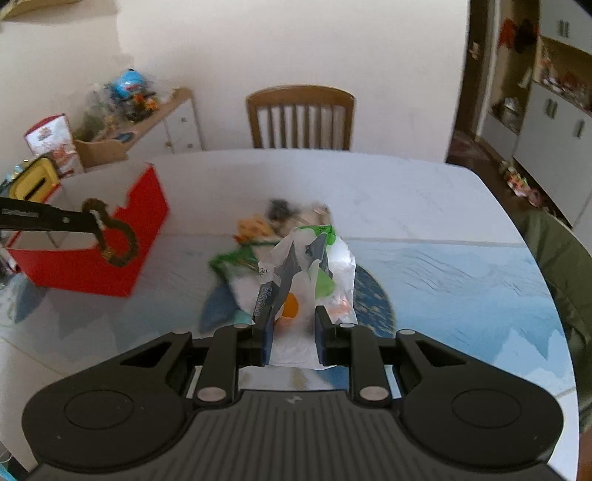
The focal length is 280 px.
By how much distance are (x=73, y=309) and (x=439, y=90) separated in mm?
1493

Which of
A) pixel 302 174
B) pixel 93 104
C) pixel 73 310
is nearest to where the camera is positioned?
pixel 73 310

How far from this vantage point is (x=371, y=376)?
0.206ft

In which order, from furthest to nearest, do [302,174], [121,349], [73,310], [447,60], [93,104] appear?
[447,60] > [93,104] > [302,174] > [73,310] > [121,349]

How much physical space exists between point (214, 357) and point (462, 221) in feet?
1.651

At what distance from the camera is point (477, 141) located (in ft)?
7.848

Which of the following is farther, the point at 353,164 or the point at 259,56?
the point at 259,56

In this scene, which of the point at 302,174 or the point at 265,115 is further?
the point at 265,115

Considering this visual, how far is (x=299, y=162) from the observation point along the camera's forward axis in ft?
1.930

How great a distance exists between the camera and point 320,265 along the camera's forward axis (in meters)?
0.154

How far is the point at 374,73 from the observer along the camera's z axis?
3.305ft

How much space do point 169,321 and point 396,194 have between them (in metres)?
0.443

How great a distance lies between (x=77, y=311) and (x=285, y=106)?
3.476ft

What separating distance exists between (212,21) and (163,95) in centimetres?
40.0

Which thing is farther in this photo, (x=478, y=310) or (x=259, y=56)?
(x=259, y=56)

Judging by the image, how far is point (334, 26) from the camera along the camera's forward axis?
0.869m

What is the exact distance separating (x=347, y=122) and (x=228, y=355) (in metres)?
1.136

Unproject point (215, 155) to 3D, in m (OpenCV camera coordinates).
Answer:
(-0.190, -0.225, 0.638)

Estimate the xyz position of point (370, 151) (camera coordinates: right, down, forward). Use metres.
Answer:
(0.388, -0.475, 1.293)

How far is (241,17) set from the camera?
2.794 feet

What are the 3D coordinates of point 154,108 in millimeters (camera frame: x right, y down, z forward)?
(-576, -574, 939)

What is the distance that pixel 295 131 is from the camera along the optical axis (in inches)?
45.00

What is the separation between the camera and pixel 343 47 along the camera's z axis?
0.936 meters
